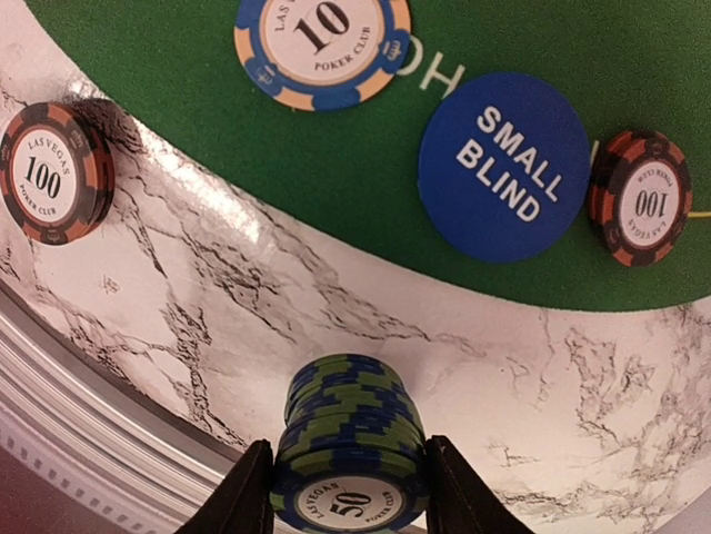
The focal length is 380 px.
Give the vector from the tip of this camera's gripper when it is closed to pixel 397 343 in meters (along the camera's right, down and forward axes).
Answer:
(0.014, -0.028, 0.021)

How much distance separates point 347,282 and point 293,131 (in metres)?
0.043

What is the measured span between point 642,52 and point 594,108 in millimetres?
27

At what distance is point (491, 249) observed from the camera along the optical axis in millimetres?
95

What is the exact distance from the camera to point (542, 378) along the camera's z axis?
0.404 feet

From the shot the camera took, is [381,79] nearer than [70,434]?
Yes

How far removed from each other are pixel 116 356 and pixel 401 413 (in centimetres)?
9.9

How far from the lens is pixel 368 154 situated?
89 millimetres

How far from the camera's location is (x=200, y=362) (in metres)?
0.117

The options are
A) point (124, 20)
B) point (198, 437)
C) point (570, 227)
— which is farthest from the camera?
point (198, 437)

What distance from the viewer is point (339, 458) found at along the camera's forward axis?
76 millimetres

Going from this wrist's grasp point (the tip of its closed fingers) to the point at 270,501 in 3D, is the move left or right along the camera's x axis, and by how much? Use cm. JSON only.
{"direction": "left", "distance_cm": 2.0}

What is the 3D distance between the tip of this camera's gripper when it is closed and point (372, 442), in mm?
19

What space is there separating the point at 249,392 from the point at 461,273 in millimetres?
79

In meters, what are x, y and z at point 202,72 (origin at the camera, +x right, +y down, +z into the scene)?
(-0.035, -0.046, 0.080)

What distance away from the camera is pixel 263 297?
4.23 inches

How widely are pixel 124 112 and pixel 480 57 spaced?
0.092 metres

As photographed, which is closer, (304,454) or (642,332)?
(304,454)

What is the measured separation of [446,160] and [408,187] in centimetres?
1.2

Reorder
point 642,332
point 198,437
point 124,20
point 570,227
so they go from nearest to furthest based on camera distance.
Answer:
point 124,20
point 570,227
point 642,332
point 198,437

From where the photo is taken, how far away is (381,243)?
9.8 centimetres

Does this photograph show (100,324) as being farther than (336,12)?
Yes

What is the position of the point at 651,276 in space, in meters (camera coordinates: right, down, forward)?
(0.106, 0.004, 0.104)

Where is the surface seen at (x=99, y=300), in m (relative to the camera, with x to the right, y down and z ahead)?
(-0.081, 0.012, 0.108)

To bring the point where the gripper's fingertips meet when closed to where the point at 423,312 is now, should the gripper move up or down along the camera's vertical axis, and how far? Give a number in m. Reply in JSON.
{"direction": "up", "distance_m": 0.038}

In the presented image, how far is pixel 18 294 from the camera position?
107 millimetres

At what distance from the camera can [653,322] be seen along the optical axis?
115mm
